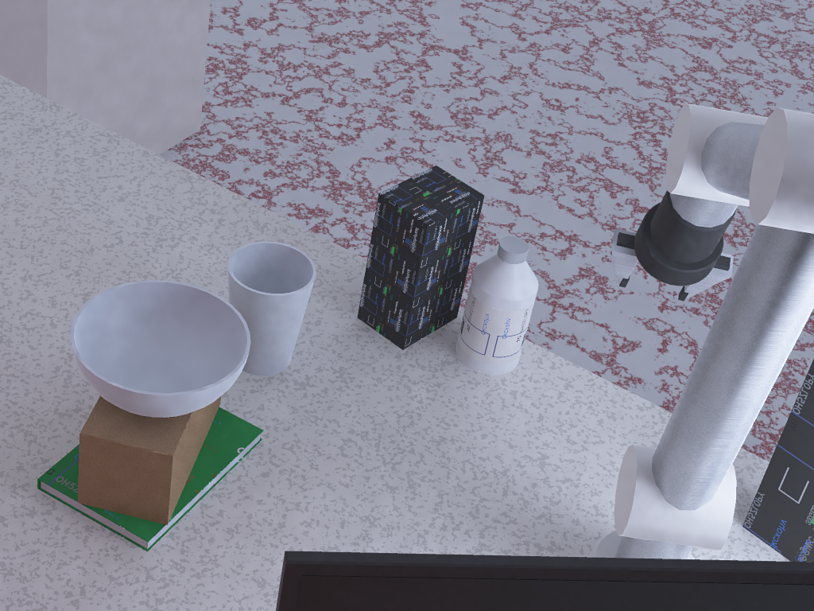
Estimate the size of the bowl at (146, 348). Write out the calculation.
Actual size ≈ 15.1 cm
Endpoints: (72, 348), (249, 348)
Apparent size = 249 − 72 = 177 px
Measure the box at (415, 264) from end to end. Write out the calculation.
Actual size ≈ 19.3 cm
Endpoints: (397, 346), (437, 166)
Apparent size = √((437 − 397)² + (346 − 166)²) = 184 px
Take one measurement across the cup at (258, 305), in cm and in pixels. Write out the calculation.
Actual size ≈ 7.5 cm
Endpoints: (229, 297), (302, 319)
Apparent size = √((302 − 229)² + (319 − 297)²) = 76 px
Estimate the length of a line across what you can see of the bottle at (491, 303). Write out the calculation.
Actual size ≈ 6.7 cm
Endpoints: (467, 297), (530, 313)
Apparent size = √((530 − 467)² + (313 − 297)²) = 65 px
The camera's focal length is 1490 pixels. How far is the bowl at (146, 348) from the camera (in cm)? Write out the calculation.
Depth = focal length × actual size / apparent size = 1490 × 15.1 / 177 = 127.1 cm
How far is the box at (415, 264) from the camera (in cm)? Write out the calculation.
Depth = focal length × actual size / apparent size = 1490 × 19.3 / 184 = 156.3 cm
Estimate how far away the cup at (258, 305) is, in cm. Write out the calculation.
Depth = focal length × actual size / apparent size = 1490 × 7.5 / 76 = 147.0 cm
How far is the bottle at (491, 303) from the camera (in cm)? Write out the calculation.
Depth = focal length × actual size / apparent size = 1490 × 6.7 / 65 = 153.6 cm
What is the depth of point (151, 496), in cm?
129.5
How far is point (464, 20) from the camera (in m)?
4.048
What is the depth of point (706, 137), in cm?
125.2
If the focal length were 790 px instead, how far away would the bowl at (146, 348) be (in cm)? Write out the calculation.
Depth = focal length × actual size / apparent size = 790 × 15.1 / 177 = 67.4 cm
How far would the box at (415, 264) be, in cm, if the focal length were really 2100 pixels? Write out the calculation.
Depth = focal length × actual size / apparent size = 2100 × 19.3 / 184 = 220.3 cm
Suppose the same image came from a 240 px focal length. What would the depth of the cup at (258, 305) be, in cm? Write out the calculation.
Depth = focal length × actual size / apparent size = 240 × 7.5 / 76 = 23.7 cm
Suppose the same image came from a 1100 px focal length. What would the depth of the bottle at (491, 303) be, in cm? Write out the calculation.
Depth = focal length × actual size / apparent size = 1100 × 6.7 / 65 = 113.4 cm
